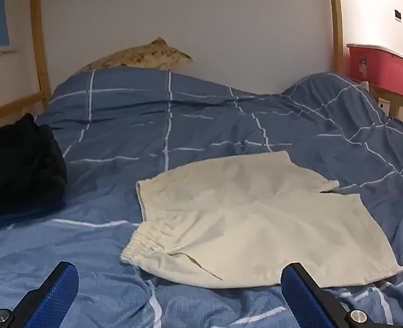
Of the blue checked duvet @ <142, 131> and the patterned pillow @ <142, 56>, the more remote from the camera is the patterned pillow.
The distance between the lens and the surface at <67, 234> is 0.35 metres.
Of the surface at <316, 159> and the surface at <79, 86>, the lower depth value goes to the surface at <316, 159>.
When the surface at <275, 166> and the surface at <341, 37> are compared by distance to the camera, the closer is the surface at <275, 166>.
